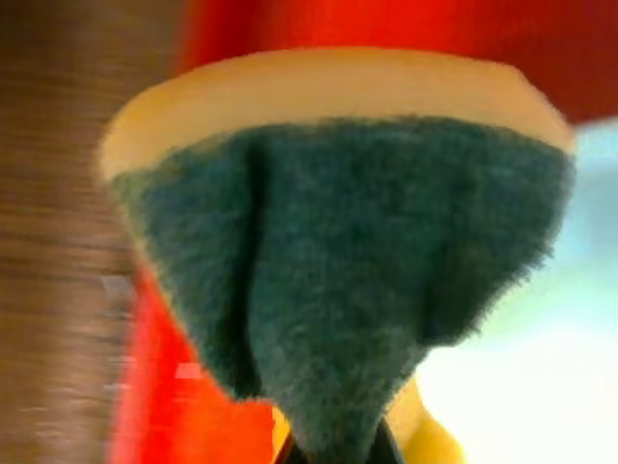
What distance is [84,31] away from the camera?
0.469 ft

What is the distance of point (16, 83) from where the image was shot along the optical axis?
146 mm

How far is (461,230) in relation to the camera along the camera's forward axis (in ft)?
0.214

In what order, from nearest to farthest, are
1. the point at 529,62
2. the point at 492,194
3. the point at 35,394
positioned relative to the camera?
the point at 492,194, the point at 529,62, the point at 35,394

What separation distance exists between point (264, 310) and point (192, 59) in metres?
0.094

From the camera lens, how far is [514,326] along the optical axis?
0.148 meters

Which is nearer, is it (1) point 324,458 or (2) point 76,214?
(1) point 324,458

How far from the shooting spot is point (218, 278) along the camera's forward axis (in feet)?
0.215

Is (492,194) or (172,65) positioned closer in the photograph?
(492,194)

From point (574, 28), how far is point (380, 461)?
0.384 feet

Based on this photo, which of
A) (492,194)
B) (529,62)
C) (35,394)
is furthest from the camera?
(35,394)

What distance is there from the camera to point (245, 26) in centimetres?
14.0

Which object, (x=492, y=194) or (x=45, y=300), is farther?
(x=45, y=300)

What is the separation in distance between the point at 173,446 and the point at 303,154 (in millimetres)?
128

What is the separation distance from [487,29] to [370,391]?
103mm

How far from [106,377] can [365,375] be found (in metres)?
0.111

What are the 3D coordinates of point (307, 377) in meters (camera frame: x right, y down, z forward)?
(0.000, 0.018, 0.069)

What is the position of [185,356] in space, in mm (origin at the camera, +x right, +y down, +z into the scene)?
(-34, 34, 154)

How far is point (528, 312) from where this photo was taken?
0.147 metres

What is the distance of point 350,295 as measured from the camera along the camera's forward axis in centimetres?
6.6

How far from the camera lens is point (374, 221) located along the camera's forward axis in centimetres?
6.3

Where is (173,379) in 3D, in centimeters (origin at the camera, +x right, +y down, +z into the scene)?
(-3.7, 4.1, 15.6)

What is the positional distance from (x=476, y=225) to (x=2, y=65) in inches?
5.17
